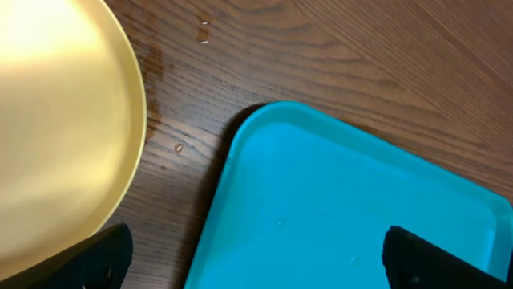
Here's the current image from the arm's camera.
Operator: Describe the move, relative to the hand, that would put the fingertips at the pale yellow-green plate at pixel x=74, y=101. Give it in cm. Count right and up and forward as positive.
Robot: -10.9, 2.8, 7.9
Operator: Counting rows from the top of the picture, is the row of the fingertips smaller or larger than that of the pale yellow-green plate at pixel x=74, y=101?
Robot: larger
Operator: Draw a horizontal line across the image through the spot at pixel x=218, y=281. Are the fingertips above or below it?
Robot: above
